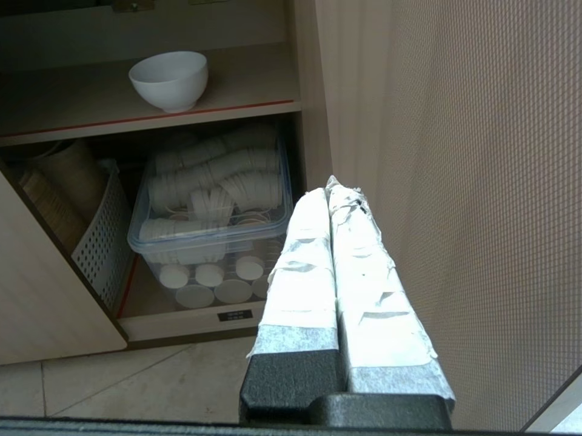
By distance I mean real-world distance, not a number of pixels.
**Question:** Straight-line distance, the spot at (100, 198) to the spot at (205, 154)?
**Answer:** 24.6 cm

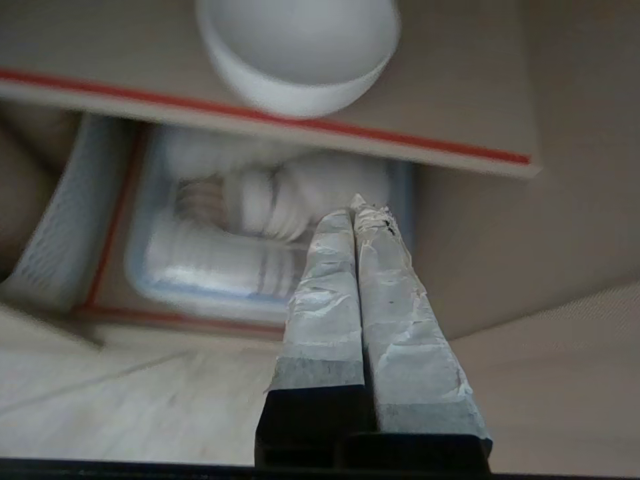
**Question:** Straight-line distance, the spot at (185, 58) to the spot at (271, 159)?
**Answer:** 24.0 cm

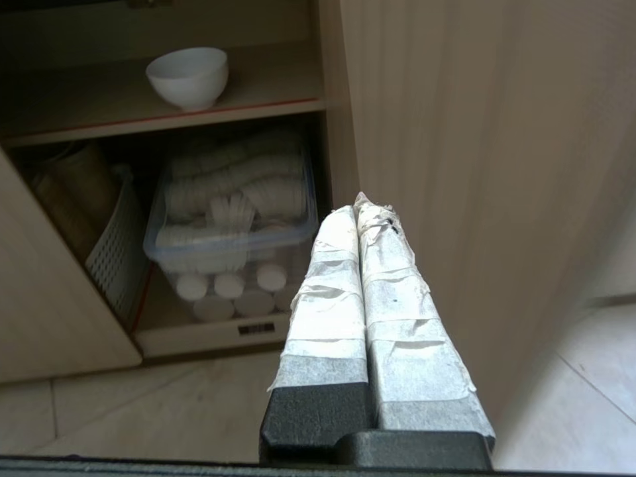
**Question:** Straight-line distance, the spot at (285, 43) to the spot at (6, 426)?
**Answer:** 91.4 cm

